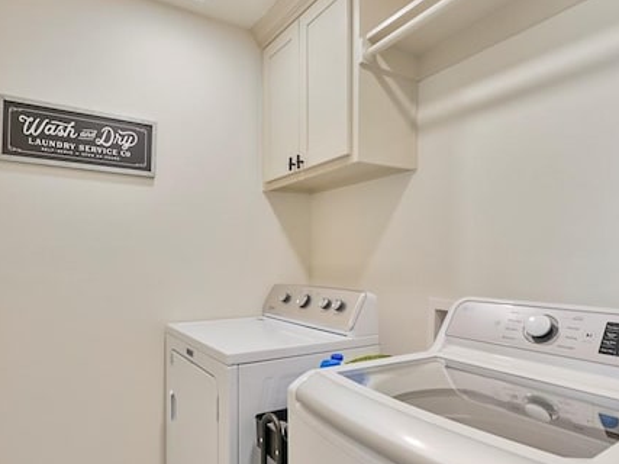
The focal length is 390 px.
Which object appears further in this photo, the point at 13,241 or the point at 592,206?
the point at 13,241

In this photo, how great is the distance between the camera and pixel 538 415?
0.85 metres

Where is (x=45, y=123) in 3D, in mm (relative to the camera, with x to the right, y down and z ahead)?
(-1150, -465, 1675)

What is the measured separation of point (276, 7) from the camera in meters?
2.04

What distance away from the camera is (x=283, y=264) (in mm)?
2282

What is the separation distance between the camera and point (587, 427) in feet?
2.51

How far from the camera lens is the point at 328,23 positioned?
1782 mm

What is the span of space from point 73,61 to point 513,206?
1.94m

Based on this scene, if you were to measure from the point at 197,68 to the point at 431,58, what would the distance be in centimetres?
115

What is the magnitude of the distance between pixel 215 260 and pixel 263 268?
285mm

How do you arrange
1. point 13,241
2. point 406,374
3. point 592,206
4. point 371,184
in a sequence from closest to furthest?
1. point 406,374
2. point 592,206
3. point 13,241
4. point 371,184

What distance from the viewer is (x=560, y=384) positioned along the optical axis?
94 centimetres

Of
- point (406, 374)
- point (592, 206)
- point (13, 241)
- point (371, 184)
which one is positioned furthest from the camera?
point (371, 184)

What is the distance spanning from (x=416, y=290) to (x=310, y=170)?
2.40 feet

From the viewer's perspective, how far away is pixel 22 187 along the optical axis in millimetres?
1623

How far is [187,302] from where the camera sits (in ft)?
6.42

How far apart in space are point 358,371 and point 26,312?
1464mm

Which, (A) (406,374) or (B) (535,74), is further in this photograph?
(B) (535,74)

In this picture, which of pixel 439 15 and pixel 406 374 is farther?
pixel 439 15

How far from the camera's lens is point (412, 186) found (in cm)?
180

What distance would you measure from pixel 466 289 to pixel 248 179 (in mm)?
1256

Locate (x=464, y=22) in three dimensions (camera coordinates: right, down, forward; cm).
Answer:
(58, -79, 160)

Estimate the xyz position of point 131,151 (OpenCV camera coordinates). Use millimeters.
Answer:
(-853, -378, 1853)
